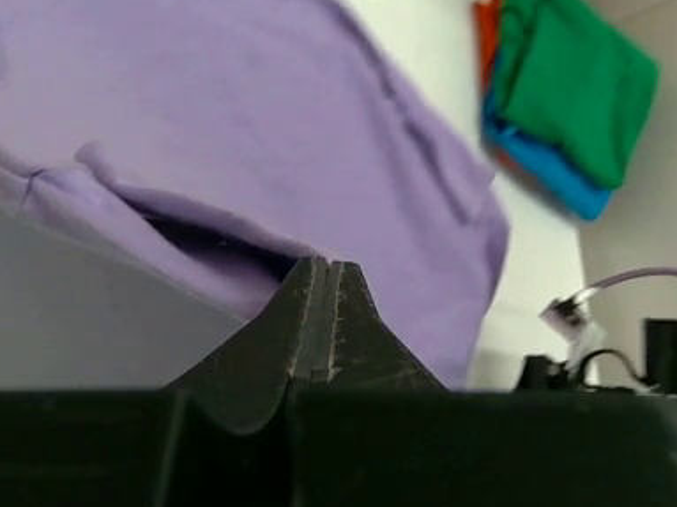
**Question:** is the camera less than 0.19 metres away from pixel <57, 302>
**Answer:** No.

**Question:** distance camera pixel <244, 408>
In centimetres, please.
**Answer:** 7.3 centimetres.

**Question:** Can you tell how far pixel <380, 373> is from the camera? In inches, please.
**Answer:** 3.4 inches.

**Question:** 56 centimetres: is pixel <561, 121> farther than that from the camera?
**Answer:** Yes.

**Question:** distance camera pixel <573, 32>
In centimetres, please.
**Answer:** 81.2 centimetres.

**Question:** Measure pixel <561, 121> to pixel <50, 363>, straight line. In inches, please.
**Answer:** 24.3 inches.

